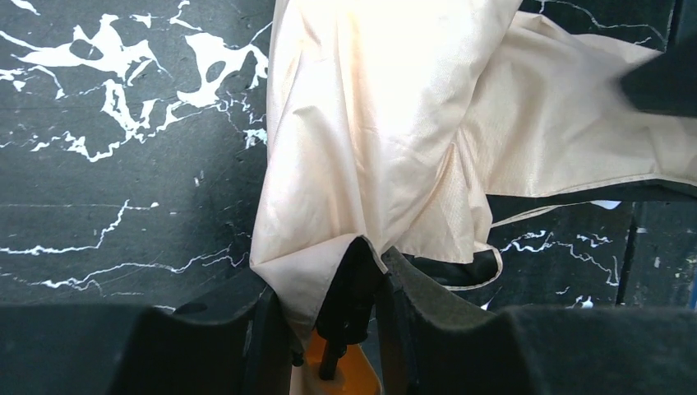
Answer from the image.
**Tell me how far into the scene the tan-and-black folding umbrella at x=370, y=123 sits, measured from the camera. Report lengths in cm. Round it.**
Maybe 10 cm.

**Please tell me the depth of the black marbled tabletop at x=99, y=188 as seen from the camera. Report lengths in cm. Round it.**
Approximately 13 cm.

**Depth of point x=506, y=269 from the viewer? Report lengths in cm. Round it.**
It's 19 cm away.

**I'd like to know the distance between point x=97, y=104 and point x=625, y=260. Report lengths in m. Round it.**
Best guess: 0.29 m.

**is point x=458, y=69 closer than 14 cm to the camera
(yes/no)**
yes

